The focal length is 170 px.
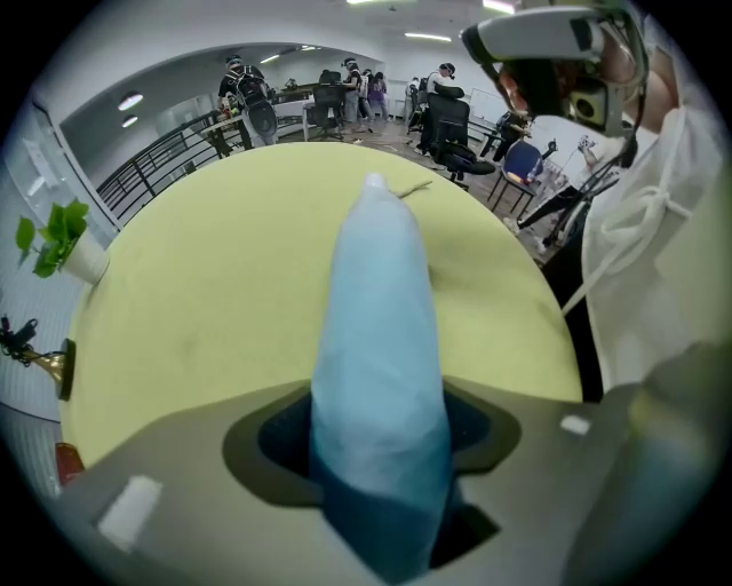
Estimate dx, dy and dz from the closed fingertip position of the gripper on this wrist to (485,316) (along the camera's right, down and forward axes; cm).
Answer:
(10.1, -3.1, 3.6)

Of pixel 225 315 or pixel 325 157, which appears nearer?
pixel 225 315

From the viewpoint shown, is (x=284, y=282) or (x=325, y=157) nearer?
(x=284, y=282)

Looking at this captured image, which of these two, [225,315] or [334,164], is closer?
[225,315]

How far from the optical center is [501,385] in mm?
115

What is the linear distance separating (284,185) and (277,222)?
0.101 metres

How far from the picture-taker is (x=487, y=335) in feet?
0.447

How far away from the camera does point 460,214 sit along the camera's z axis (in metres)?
0.225

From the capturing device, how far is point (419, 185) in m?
0.255

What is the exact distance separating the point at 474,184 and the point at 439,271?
8.100 ft

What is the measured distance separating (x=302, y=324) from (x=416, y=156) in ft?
10.347

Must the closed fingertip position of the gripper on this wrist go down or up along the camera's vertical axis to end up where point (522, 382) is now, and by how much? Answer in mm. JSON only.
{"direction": "down", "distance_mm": 28}

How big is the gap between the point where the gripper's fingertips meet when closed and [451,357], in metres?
0.059

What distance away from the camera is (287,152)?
1.054 feet

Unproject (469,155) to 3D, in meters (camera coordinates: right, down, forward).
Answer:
(0.808, -1.126, 1.070)

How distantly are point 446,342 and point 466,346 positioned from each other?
0.061 feet

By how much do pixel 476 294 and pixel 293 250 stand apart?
193 millimetres

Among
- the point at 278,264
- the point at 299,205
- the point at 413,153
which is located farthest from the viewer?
the point at 413,153

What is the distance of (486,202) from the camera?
5.294 ft

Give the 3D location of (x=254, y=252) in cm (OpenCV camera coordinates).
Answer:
(-12.7, -4.4, 16.6)

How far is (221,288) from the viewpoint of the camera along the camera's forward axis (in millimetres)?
142

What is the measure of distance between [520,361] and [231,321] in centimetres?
26.7

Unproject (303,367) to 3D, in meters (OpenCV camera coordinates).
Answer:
(-0.049, 0.055, 0.116)

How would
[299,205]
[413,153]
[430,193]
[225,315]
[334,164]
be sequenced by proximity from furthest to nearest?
[413,153]
[334,164]
[430,193]
[299,205]
[225,315]

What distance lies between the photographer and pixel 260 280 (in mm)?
149

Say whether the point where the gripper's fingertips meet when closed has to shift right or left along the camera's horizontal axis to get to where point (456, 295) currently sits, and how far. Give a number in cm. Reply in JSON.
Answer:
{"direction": "right", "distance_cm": 7.5}

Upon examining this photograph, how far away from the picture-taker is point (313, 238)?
0.587ft
